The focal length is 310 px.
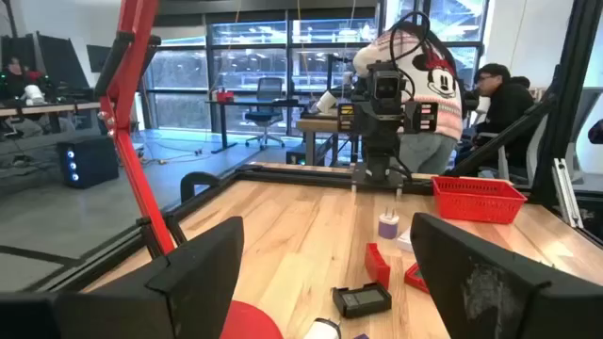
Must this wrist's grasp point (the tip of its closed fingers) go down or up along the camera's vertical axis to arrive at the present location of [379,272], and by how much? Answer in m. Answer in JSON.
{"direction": "down", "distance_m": 0.108}

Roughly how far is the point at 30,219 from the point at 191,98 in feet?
9.32

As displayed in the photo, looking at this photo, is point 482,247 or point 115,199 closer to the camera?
point 482,247

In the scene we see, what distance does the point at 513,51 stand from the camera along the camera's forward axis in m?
3.48

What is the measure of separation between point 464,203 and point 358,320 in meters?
0.35

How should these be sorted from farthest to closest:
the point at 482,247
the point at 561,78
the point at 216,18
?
the point at 216,18, the point at 561,78, the point at 482,247

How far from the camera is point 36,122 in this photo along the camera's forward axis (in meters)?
3.12

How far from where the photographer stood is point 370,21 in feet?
13.30

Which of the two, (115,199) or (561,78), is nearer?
(561,78)

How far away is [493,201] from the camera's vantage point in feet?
1.83

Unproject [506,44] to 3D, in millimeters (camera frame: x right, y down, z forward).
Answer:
(2353, -1479, 3494)

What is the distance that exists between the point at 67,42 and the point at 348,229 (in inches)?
175.46

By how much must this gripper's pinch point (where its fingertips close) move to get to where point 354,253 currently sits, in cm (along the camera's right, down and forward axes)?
(7.0, 10.8, 36.7)

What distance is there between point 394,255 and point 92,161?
3.75 m

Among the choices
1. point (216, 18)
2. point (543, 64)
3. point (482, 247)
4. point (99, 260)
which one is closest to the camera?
point (482, 247)

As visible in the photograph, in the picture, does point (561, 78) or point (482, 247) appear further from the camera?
point (561, 78)

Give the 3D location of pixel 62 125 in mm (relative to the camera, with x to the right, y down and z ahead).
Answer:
(-2652, -515, 3328)

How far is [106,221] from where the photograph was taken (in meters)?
2.46

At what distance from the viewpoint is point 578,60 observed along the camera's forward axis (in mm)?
580

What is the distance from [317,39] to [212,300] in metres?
4.60

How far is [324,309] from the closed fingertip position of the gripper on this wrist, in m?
0.29

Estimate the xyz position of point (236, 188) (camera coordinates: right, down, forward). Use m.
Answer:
(-0.167, 0.041, 0.771)

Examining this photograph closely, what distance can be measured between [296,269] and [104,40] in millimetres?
5119

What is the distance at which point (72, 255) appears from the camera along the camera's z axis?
1.98m

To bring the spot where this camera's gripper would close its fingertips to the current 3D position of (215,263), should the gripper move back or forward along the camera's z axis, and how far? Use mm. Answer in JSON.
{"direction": "back", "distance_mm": 31}

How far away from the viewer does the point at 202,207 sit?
2.124ft

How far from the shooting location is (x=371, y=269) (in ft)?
1.35
